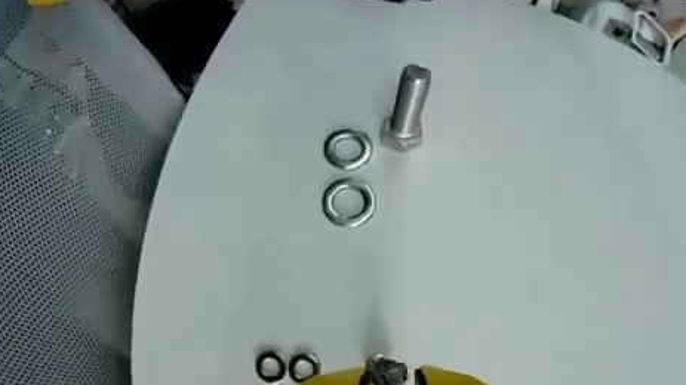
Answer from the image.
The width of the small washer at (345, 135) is three centimetres.
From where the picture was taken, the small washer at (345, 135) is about twenty-three centimetres away.
